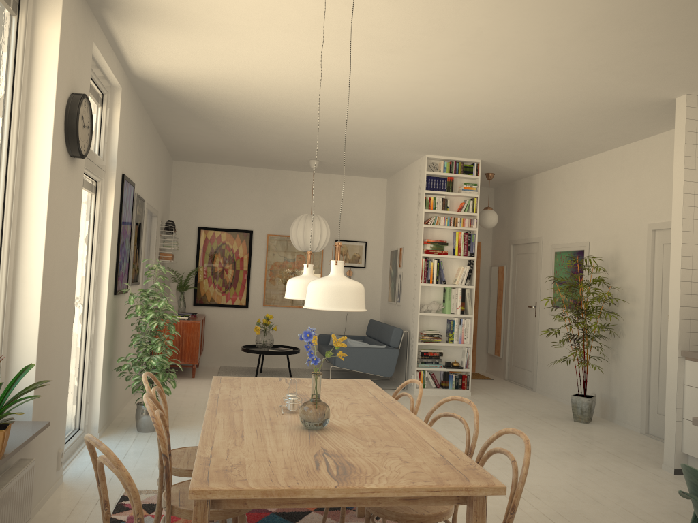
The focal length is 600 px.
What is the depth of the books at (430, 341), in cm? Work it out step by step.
Endpoints: (418, 341), (442, 341)
Actual size ≈ 28.7 cm
Apparent size = 442 − 418 = 24 px
Depth = focal length × actual size ÷ apparent size = 600 × 28.7 ÷ 24 = 717.5 cm
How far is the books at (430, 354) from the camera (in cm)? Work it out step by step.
Endpoints: (417, 354), (443, 354)
Actual size ≈ 30.9 cm
Apparent size = 443 − 417 = 26 px
Depth = focal length × actual size ÷ apparent size = 600 × 30.9 ÷ 26 = 713.1 cm
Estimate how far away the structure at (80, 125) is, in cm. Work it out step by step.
Endpoints: (78, 92), (78, 157)
Actual size ≈ 37.4 cm
Apparent size = 157 − 92 = 65 px
Depth = focal length × actual size ÷ apparent size = 600 × 37.4 ÷ 65 = 345.2 cm
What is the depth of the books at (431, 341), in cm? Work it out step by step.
Endpoints: (418, 342), (441, 341)
Actual size ≈ 28.6 cm
Apparent size = √((441 − 418)² + (342 − 341)²) = 23 px
Depth = focal length × actual size ÷ apparent size = 600 × 28.6 ÷ 23 = 746.1 cm
